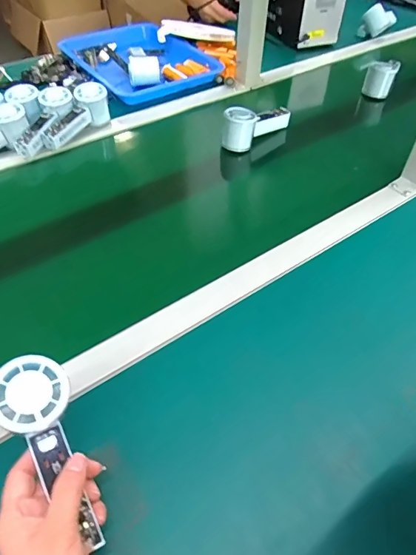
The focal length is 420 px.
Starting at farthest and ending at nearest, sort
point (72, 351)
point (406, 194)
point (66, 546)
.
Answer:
point (72, 351) → point (406, 194) → point (66, 546)

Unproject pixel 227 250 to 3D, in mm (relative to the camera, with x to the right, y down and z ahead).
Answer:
(61, -84, 1292)

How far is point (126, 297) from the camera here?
1286 mm

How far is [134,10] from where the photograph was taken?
229.4 cm

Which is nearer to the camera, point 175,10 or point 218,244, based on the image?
point 218,244

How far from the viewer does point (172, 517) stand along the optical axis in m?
0.355

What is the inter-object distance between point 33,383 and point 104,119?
58.7 cm

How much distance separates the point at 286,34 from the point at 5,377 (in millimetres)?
1037

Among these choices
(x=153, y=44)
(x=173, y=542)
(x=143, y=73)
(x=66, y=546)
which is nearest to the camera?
(x=66, y=546)

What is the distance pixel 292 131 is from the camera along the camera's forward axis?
46.01 inches

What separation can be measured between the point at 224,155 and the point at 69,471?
0.595 m

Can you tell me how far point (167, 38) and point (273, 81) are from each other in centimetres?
28.1

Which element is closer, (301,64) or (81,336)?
(301,64)

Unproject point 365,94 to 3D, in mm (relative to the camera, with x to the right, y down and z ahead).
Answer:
(336, -391, 892)

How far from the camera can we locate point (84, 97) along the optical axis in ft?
2.436

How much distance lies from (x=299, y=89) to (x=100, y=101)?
0.583 metres

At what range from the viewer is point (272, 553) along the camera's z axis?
34.6 cm

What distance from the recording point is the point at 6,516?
303mm

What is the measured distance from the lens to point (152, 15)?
7.490 ft

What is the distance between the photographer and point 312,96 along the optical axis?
1.121 meters

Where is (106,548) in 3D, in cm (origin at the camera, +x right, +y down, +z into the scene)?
(-8.1, 21.5, 33.1)

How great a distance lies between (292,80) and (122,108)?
1.601 ft
